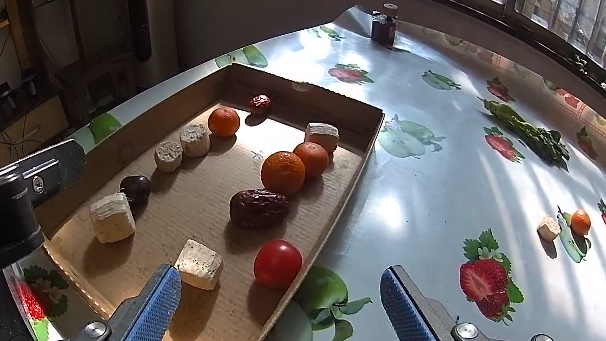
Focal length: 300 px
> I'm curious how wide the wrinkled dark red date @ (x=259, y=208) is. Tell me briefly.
Approximately 2.9 cm.
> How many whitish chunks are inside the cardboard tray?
There are five whitish chunks in the tray.
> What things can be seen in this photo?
In view are a cardboard tray, whitish chunks, round red and orange produce, wrinkled dark red dates, a small dark round item, green leaves, a small dark bottle, a fruit-printed table cover and a gripper with blue pads.
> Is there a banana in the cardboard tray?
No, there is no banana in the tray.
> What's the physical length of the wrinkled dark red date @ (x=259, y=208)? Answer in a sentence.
That's around 4.5 cm.
